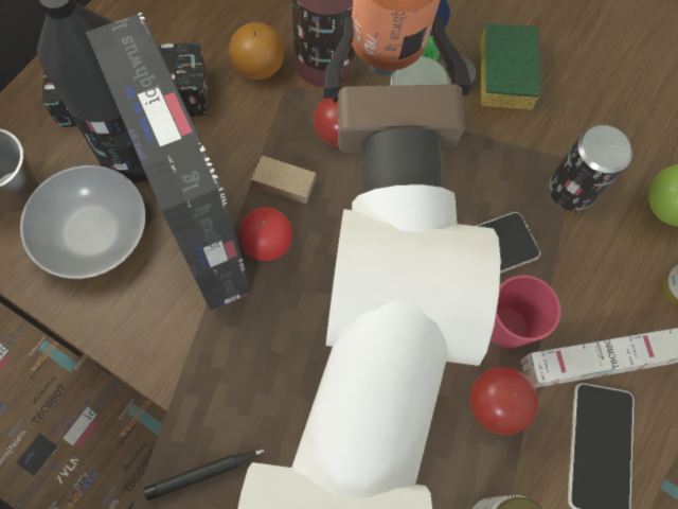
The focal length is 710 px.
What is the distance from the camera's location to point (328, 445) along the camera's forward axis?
1.485 ft

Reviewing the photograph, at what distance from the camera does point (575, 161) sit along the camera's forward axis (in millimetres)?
863

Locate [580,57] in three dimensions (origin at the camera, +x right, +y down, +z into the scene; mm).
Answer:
(353, -288, 1039)

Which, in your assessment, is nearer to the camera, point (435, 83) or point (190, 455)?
point (190, 455)

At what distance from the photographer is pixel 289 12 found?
3.439 feet

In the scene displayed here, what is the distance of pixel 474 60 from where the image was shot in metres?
1.030

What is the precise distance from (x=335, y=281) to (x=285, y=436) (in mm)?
395

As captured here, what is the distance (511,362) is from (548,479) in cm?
14.2

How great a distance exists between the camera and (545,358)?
83.6cm

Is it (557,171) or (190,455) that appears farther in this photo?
(557,171)

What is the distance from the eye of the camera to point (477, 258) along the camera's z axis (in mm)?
505

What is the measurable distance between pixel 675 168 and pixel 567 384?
12.28 inches

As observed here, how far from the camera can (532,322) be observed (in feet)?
2.867

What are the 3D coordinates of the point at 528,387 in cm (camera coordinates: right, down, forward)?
(21.4, 15.0, 80.1)

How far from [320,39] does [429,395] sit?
56.7 centimetres

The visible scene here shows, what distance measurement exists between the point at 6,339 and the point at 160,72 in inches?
51.40

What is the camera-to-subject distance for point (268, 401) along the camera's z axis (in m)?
0.850

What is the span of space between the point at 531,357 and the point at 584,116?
37.8 cm

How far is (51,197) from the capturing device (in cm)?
90.7

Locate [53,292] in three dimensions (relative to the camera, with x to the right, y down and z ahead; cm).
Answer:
(-35.7, 4.7, 88.7)
